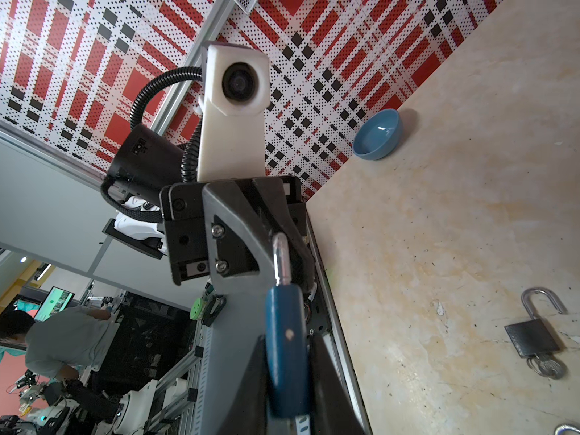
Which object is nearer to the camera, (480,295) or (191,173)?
(191,173)

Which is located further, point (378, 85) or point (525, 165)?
point (378, 85)

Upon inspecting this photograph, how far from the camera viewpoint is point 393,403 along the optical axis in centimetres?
32.7

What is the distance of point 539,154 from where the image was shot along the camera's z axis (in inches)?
12.90

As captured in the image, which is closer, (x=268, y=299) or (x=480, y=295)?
(x=268, y=299)

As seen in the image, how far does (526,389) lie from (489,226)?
175 millimetres

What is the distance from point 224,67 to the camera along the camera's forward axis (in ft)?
0.42

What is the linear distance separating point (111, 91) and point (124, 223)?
0.34 metres

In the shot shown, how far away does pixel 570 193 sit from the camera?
0.29 m

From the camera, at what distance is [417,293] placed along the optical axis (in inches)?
14.38

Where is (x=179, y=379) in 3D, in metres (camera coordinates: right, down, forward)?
(-0.351, 0.479, 0.771)

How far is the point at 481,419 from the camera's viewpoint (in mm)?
262

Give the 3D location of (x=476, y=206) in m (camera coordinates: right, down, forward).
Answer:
(0.269, -0.016, 0.359)

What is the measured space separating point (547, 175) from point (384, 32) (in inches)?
17.25

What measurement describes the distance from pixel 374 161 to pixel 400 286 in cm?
28.7

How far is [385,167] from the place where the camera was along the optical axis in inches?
21.00

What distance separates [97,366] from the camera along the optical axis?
1.89 meters

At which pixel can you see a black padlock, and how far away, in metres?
(534,339), 0.250 metres
